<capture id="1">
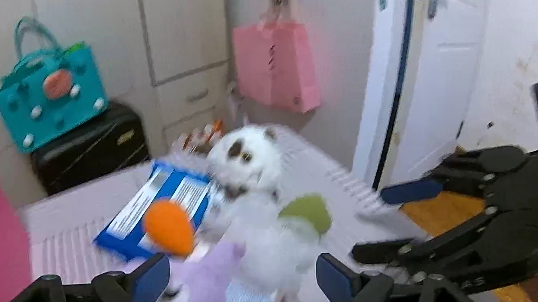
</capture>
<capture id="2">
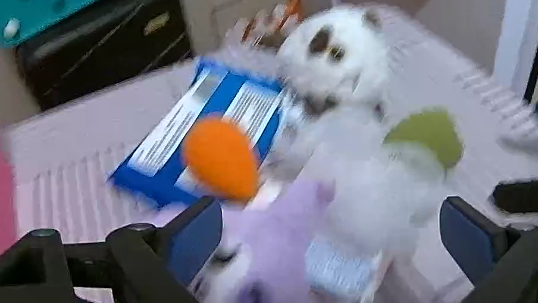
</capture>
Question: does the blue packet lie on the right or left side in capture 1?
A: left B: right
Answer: A

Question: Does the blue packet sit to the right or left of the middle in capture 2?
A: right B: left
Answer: B

